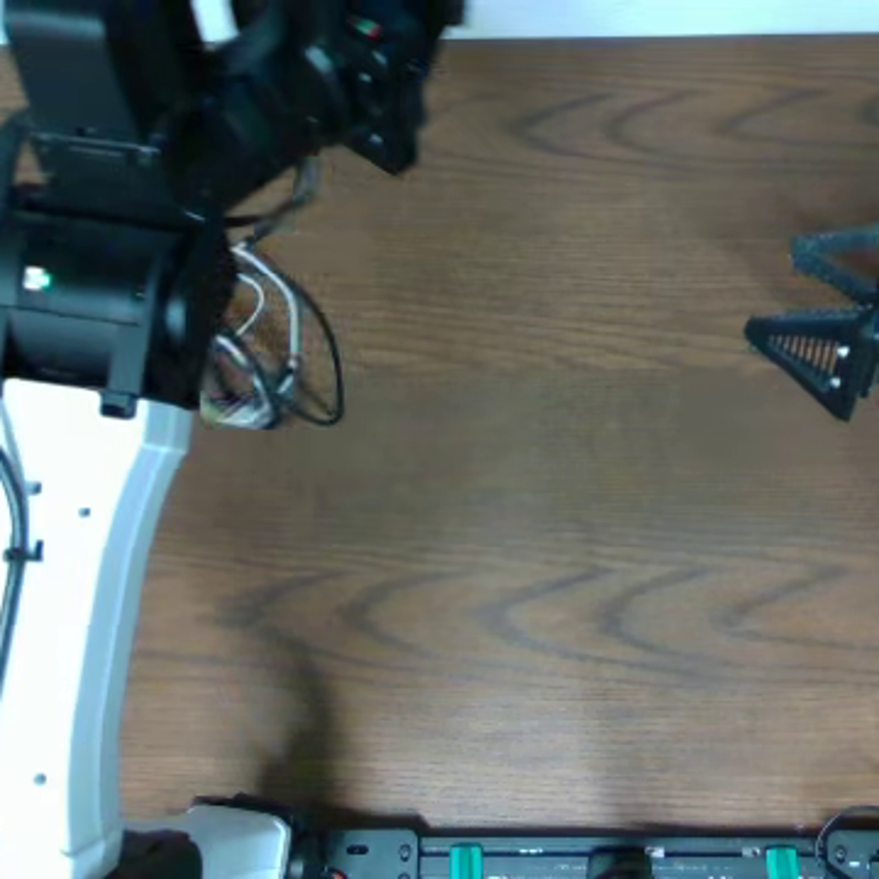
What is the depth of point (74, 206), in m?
0.427
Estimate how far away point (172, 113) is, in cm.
41.1
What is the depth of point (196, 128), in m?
0.440
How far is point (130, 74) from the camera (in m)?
0.383
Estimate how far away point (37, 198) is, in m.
0.427
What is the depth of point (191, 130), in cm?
43.9
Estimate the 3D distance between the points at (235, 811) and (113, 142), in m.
0.449
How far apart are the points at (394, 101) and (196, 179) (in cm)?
8.9
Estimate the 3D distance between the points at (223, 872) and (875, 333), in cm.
45.7
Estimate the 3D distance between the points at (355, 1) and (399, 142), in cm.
6.0
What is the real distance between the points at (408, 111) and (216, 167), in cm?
11.2
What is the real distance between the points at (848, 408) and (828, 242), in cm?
13.3
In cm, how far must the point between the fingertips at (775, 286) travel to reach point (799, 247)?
4.8
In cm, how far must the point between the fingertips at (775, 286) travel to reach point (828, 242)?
5.3
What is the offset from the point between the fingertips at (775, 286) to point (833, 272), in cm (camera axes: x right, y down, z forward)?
4.5, -1.4, 3.0
